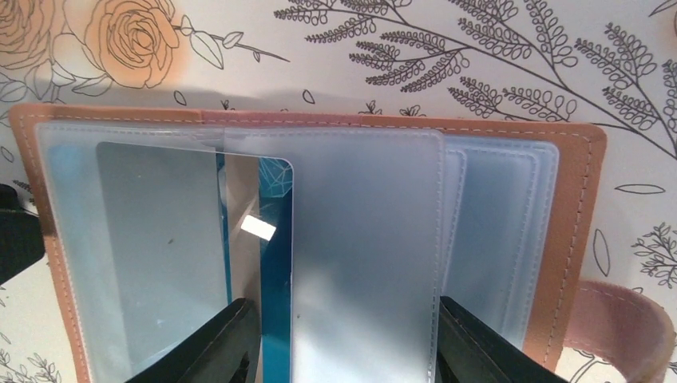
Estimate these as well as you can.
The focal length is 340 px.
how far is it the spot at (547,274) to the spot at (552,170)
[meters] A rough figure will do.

0.03 m.

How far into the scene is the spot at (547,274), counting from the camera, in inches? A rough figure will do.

4 in.

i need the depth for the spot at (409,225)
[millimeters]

85 mm.

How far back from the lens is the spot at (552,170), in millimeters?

85 mm.

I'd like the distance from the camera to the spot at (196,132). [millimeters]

89 mm.

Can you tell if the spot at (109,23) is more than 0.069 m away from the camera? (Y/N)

Y.

